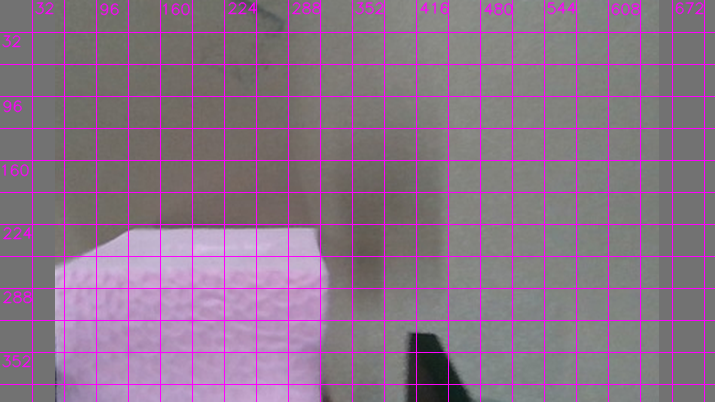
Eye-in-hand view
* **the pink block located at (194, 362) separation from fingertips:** 4.2 cm.
